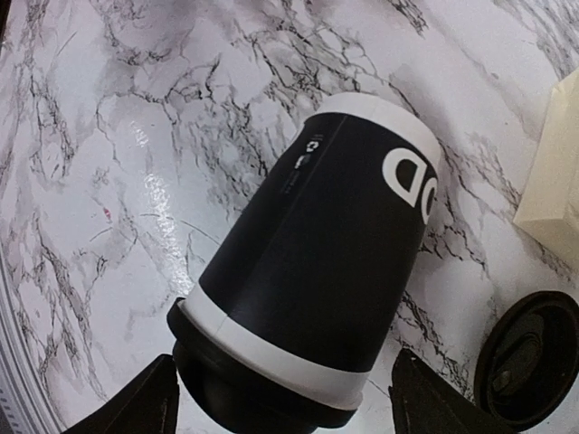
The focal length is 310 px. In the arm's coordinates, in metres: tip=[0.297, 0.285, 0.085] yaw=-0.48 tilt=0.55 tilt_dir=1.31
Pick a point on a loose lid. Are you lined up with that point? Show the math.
Loose lid: pixel (529, 356)
Going straight down, the gripper lands at: (285, 372)
Error right in the picture ≈ 0.147 m
Error up in the picture ≈ -0.035 m, ignoring height (the point only appears above the landing spot because of the viewpoint)
Picture right, in the arm's axes = (cos(yaw), sin(yaw)) = (cos(-0.48), sin(-0.48)) = (0.887, -0.462)
Picture up, in the arm's axes = (-sin(yaw), cos(yaw)) = (0.462, 0.887)
Move = error right * picture right + error up * picture up = 0.147 * (0.887, -0.462) + (-0.035) * (0.462, 0.887) = (0.114, -0.099) m
New position = tip + move = (0.297, 0.285) + (0.114, -0.099) = (0.411, 0.186) m
Distance to move = sqrt(0.114^2 + (-0.099)^2) = 0.151 m
Lined up (within 0.02 m)? 0.151 >= 0.02, so no
